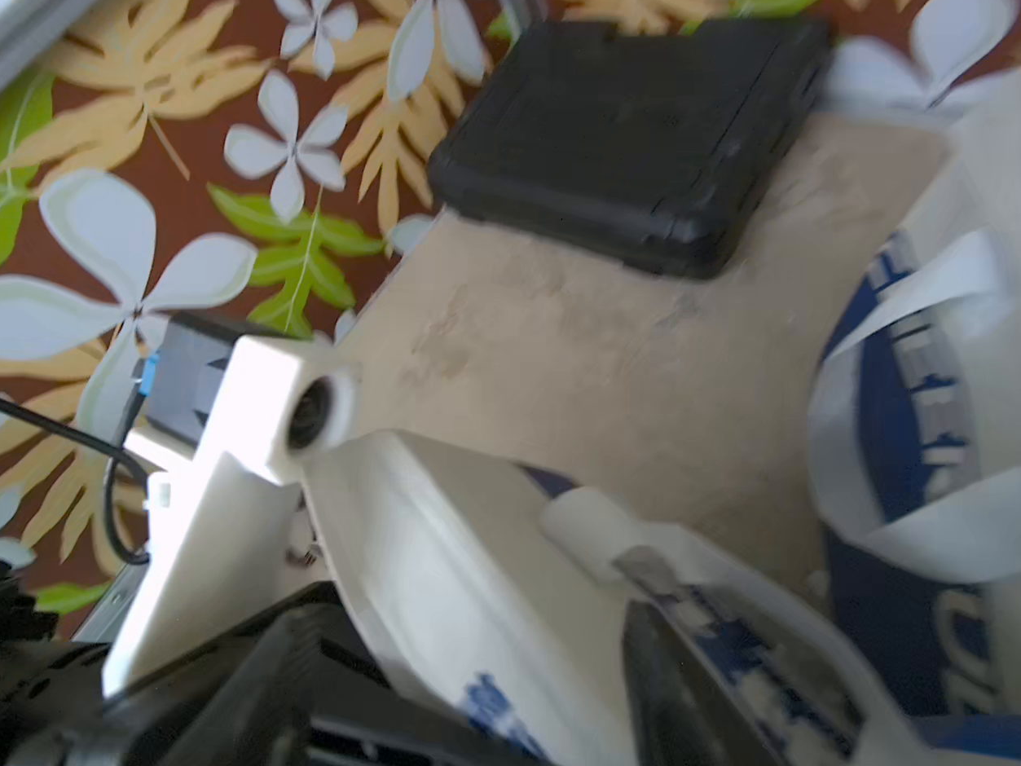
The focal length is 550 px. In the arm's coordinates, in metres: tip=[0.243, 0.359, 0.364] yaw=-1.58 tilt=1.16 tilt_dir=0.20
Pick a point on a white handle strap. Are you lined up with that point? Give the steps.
White handle strap: at (1002, 527)
Going straight down, the gripper lands at: (537, 670)
Error right in the picture: about 0.123 m
Error up in the picture: about 0.041 m
Picture right, in the arm's axes = (cos(yaw), sin(yaw)) = (cos(-1.58), sin(-1.58)) = (-0.009, -1.000)
Picture up, in the arm's axes = (-sin(yaw), cos(yaw)) = (1.000, -0.009)
Move = error right * picture right + error up * picture up = 0.123 * (-0.009, -1.000) + 0.041 * (1.000, -0.009) = (0.040, -0.123) m
Goal = tip + move = (0.243, 0.359) + (0.040, -0.123) = (0.283, 0.236) m
Length of the move = sqrt(0.040^2 + (-0.123)^2) = 0.129 m
Lined up (within 0.02 m)? 0.129 >= 0.02, so no
